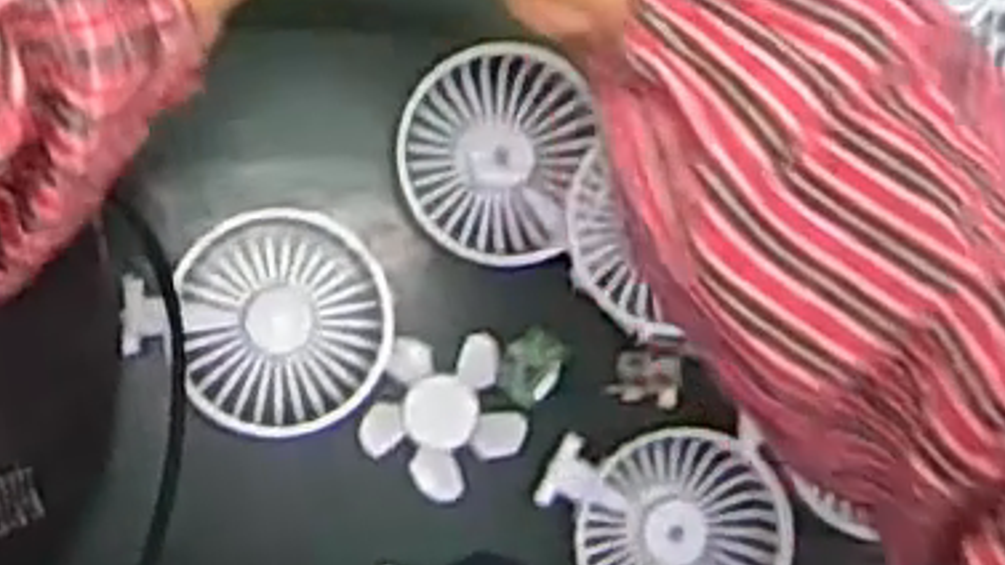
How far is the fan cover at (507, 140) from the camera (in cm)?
64.2
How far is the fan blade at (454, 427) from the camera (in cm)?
64.0
